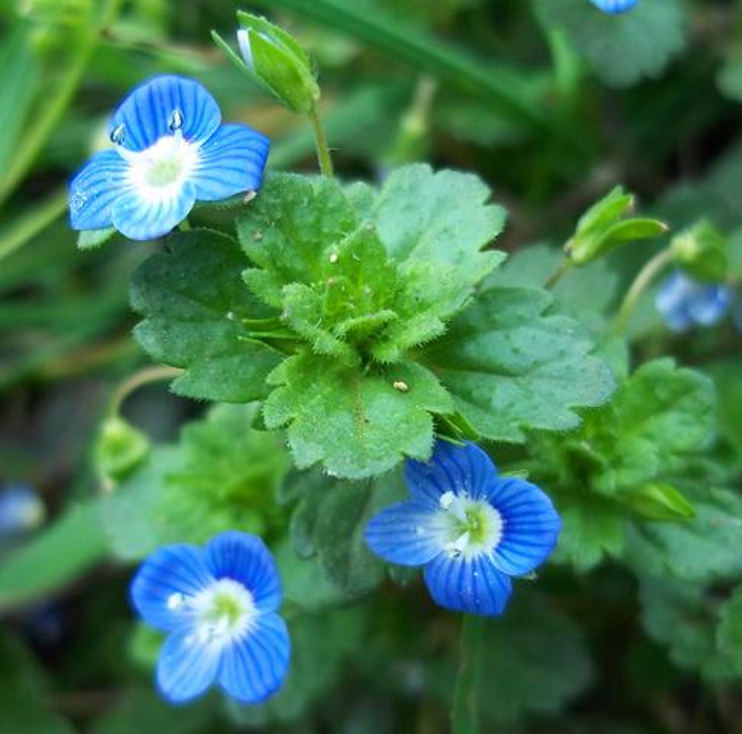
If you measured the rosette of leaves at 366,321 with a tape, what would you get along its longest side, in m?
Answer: about 0.026 metres
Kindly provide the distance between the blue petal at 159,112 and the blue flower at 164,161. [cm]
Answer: about 0.3 centimetres
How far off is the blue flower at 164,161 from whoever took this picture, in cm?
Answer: about 10.9 centimetres
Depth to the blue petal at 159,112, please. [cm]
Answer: about 11.0 centimetres
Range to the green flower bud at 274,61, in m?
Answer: about 0.109 metres
